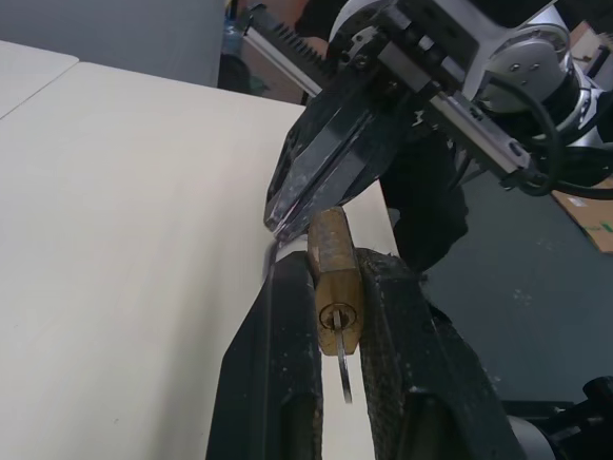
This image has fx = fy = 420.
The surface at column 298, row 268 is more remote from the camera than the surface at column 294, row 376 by 2.4 cm.
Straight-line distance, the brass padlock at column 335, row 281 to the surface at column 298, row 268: 0.8 cm.
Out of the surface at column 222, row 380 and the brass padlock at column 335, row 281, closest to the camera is the surface at column 222, row 380.
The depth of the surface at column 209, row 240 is 32.1 cm.
